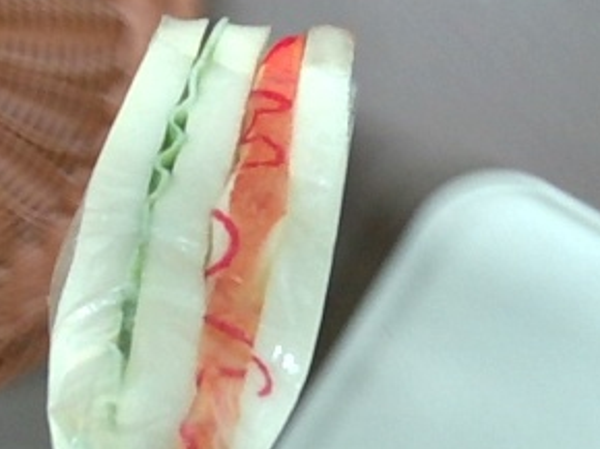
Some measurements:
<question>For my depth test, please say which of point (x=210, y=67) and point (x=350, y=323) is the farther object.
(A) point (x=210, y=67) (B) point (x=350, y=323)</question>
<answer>B</answer>
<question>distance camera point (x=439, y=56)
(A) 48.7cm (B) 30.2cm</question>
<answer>B</answer>
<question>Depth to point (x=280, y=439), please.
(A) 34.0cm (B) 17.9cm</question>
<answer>A</answer>
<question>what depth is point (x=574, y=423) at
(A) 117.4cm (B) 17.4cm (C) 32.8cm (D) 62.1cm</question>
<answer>C</answer>
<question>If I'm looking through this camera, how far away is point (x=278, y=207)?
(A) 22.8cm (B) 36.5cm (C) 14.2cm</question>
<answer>C</answer>
